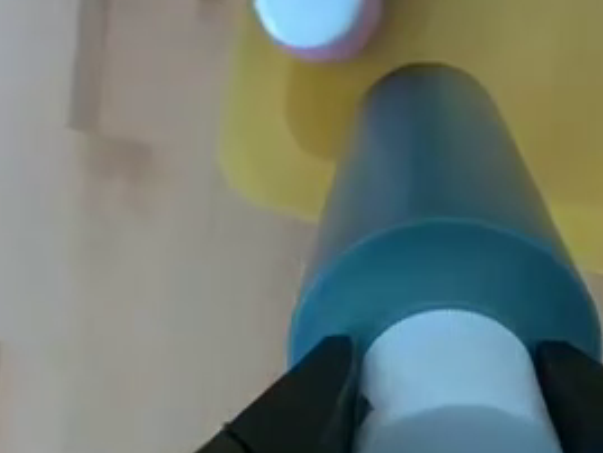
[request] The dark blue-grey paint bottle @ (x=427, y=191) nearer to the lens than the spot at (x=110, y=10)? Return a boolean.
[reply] True
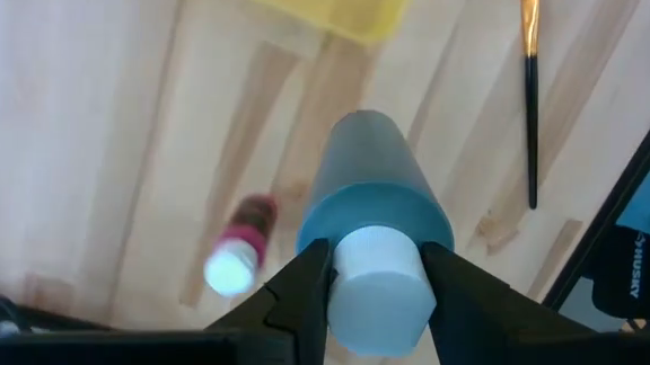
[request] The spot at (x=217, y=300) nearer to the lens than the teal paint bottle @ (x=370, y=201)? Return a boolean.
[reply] False
